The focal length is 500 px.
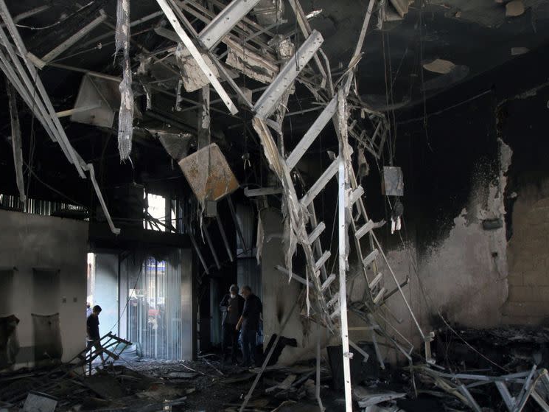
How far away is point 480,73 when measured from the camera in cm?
844

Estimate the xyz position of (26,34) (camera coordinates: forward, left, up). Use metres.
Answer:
(6.25, 3.10, 2.14)

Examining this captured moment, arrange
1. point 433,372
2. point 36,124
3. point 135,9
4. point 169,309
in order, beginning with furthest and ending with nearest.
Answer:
point 169,309
point 36,124
point 433,372
point 135,9

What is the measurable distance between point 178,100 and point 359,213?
310 centimetres

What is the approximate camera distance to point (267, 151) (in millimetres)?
5480

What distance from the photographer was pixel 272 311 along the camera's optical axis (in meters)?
10.6

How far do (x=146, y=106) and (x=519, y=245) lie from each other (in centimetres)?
600

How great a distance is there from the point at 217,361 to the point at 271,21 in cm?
856

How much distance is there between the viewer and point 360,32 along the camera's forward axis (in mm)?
6201

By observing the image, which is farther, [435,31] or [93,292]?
[93,292]

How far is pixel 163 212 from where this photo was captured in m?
13.3

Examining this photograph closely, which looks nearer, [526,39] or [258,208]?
[526,39]

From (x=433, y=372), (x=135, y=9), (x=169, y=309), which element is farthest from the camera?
(x=169, y=309)

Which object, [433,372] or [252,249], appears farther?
[252,249]

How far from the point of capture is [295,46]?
5.46m

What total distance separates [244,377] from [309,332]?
1.74 metres

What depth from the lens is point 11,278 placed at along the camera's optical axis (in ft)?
27.7

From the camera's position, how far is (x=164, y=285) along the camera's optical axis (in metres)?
13.1

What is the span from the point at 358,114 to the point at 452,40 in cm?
243

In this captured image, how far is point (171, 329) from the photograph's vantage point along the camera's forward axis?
1285cm

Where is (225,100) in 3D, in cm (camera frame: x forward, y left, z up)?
(474, 46, 99)

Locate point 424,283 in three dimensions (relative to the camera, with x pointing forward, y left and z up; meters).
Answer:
(9.15, -2.70, -1.40)

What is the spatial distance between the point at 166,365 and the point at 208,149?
21.5ft
